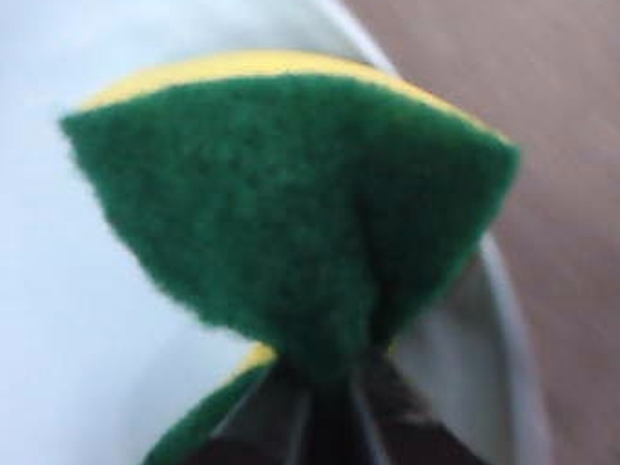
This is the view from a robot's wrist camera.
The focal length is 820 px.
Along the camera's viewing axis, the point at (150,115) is 12.2 centimetres out.
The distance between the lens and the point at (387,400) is 10.9 centimetres.
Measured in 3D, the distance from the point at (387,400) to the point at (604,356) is 17.2 centimetres.
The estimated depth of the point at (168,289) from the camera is 13.0 centimetres.
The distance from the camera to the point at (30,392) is 24.1 centimetres.
